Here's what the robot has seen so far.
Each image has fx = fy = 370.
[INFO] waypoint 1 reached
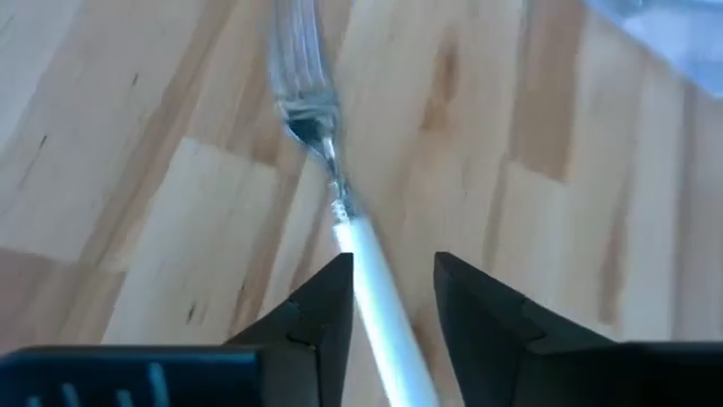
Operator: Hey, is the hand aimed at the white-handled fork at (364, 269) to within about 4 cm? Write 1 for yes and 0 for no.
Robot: 1
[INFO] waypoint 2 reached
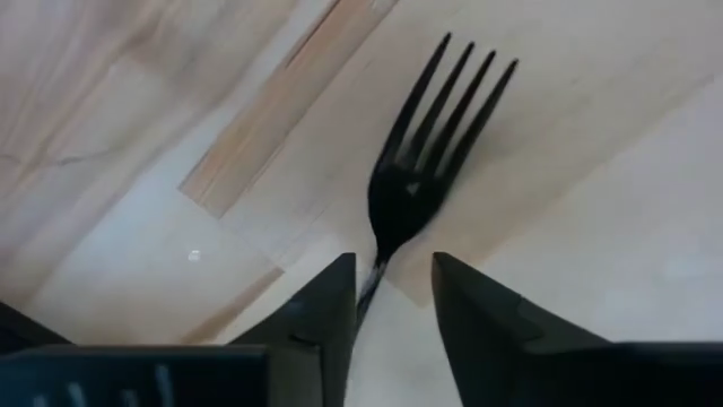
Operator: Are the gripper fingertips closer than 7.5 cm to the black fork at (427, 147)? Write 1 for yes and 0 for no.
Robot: 1
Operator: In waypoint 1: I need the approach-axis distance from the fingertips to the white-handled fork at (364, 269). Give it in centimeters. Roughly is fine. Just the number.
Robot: 3
